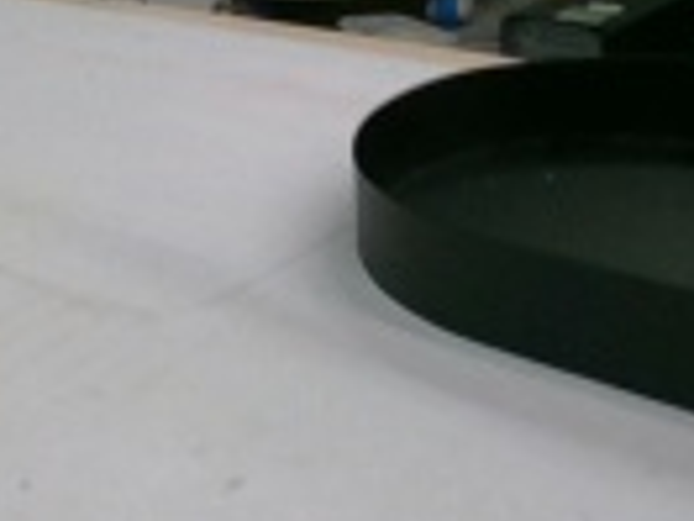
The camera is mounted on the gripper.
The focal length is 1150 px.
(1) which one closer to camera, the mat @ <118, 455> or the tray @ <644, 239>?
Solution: mat
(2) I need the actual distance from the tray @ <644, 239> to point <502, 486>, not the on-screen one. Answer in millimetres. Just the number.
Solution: 126
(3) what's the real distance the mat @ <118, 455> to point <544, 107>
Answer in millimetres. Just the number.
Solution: 215
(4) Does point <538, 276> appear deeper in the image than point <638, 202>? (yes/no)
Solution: no
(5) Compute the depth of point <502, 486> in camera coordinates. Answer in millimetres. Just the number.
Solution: 238
